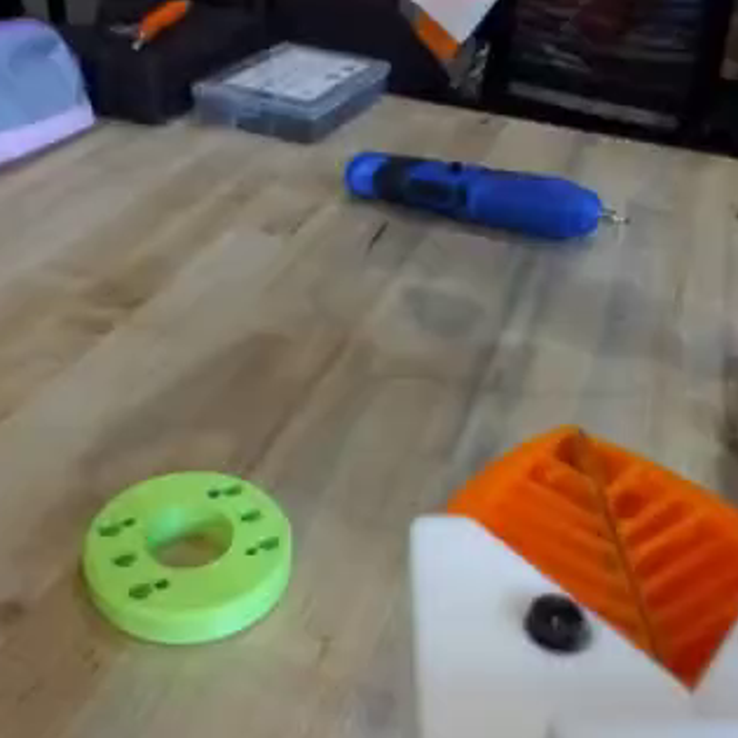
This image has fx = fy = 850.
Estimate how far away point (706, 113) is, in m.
1.774
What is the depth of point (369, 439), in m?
0.461
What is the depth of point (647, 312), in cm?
59.4
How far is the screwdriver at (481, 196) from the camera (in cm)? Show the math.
True size ~ 20.6 cm
Edges: (346, 174), (600, 217)
Size in the image = sqrt((600 - 346)**2 + (217 - 174)**2) = 258 px
Distance = focal length * true size / size in the image = 850 * 20.6 / 258 = 67.9 cm
